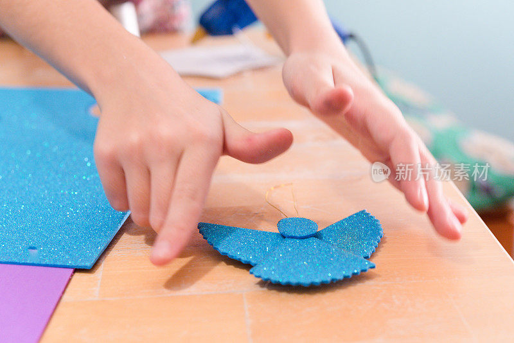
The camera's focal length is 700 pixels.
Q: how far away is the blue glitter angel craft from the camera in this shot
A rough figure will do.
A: 41 centimeters
